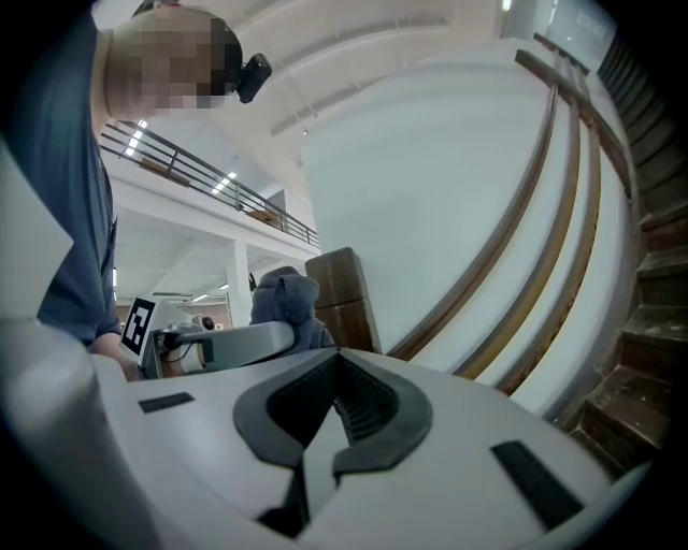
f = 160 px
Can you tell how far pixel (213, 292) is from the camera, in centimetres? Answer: ~457.6 centimetres
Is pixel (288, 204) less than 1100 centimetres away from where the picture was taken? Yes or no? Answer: yes
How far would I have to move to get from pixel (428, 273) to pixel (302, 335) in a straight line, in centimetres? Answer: ~49.5 centimetres
